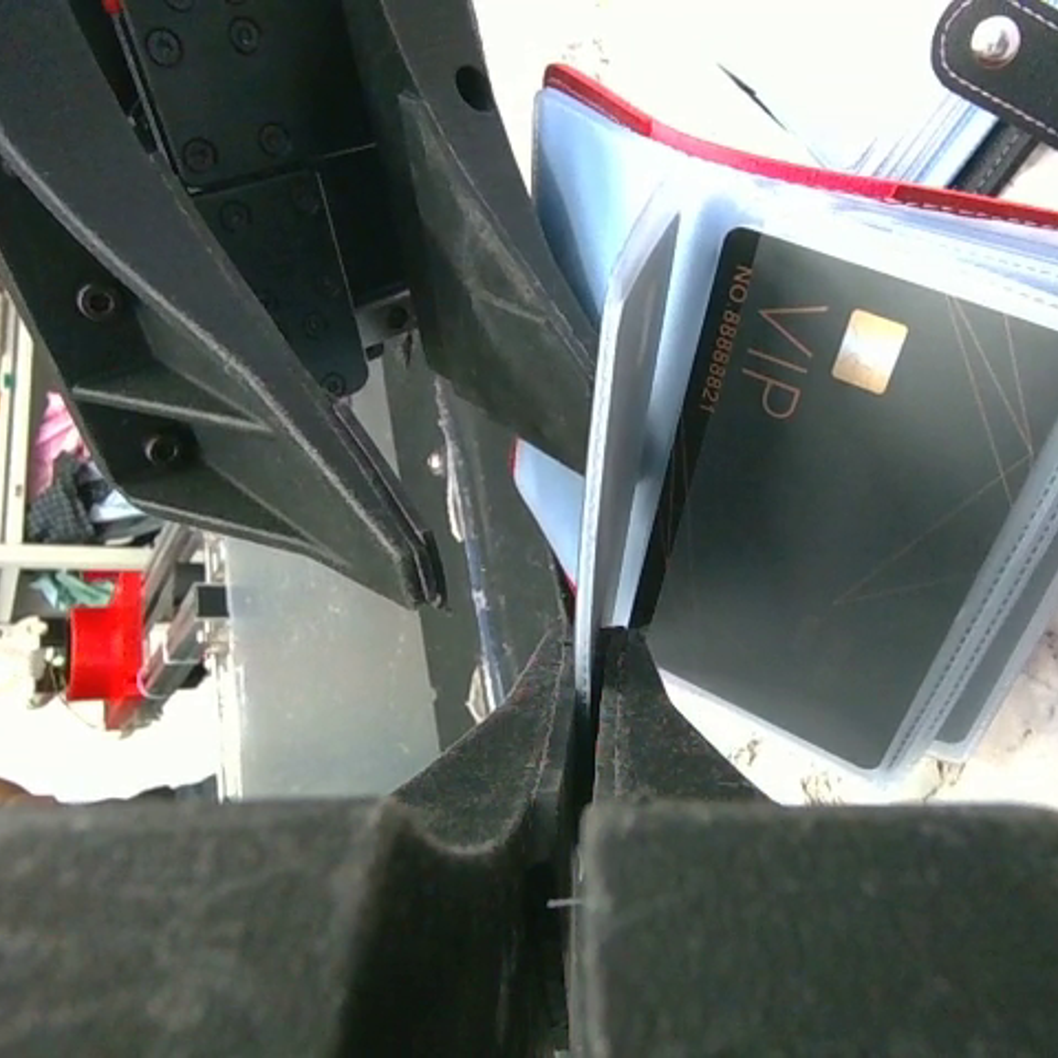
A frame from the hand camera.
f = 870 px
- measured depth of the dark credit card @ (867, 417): 0.13m
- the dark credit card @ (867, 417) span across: 0.05m
